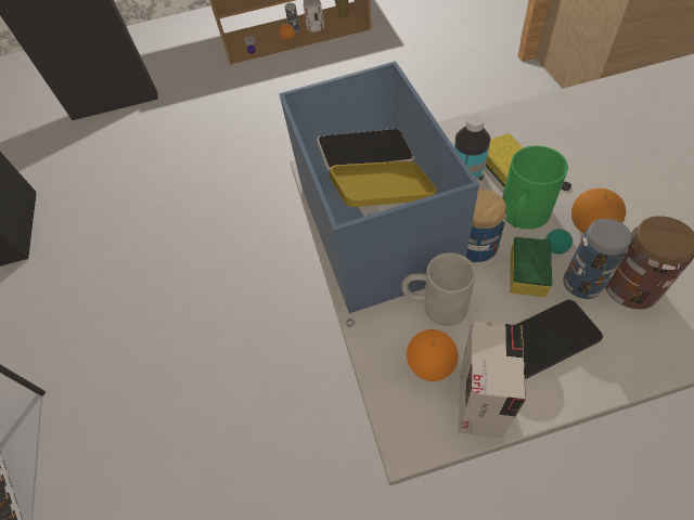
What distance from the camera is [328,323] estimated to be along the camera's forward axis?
154.5 cm

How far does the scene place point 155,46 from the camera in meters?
2.550

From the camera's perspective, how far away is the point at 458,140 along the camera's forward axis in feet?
2.872

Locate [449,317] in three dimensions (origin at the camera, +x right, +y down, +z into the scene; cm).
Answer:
(15.6, 8.8, 75.4)

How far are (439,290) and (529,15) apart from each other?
1808mm

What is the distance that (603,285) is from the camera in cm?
74.7

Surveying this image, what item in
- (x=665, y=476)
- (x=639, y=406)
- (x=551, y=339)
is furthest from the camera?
(x=639, y=406)

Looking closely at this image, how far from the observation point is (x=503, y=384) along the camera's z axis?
0.559 meters

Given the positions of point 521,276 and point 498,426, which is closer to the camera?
point 498,426

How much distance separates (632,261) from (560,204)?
22.2 centimetres

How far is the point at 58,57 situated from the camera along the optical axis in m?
2.023

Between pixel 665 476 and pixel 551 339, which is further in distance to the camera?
pixel 665 476

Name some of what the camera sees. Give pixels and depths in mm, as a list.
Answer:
- ball [560,241]: 802 mm
- jar [652,262]: 673 mm
- sponge [530,267]: 778 mm
- mug [532,193]: 795 mm

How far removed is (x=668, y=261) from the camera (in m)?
0.660

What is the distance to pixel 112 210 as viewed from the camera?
1910 millimetres

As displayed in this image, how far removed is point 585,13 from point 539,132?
1134 millimetres

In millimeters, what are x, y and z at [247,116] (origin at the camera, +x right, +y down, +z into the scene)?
(-431, -625, 2158)

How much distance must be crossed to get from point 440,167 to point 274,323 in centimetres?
95.6
